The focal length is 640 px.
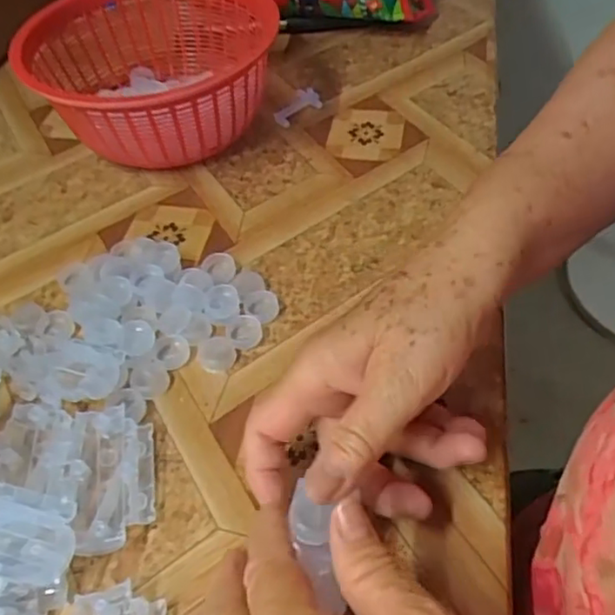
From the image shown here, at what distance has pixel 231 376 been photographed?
1.191 feet

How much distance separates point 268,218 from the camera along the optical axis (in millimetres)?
455

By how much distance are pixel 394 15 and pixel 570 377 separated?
2.798 ft

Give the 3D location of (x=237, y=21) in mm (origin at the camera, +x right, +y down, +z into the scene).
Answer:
(-69, -287, 642)

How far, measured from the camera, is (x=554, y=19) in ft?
3.760

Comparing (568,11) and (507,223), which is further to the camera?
(568,11)

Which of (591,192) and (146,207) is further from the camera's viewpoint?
(146,207)

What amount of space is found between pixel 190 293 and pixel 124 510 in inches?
5.20

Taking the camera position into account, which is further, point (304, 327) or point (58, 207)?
point (58, 207)

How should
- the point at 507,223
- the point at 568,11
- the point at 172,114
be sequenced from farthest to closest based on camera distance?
the point at 568,11 > the point at 172,114 > the point at 507,223

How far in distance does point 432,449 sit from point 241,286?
0.170m

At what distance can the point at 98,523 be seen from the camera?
30.3 centimetres

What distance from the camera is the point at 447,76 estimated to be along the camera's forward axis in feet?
1.833

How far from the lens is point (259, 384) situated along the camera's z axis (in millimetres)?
357

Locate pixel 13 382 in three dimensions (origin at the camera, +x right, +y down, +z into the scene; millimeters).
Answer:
(-164, 42, 368)

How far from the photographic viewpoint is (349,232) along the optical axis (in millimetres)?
437

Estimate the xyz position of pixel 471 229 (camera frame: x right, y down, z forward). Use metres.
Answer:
(0.071, -0.034, 0.273)

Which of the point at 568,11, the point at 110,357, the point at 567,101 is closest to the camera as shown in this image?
the point at 567,101

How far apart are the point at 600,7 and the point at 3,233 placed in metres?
1.158

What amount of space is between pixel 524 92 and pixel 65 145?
42.73 inches

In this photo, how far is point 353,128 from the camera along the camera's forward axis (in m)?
0.527

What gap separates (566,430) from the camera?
1202 mm

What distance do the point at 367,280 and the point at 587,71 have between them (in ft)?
0.556
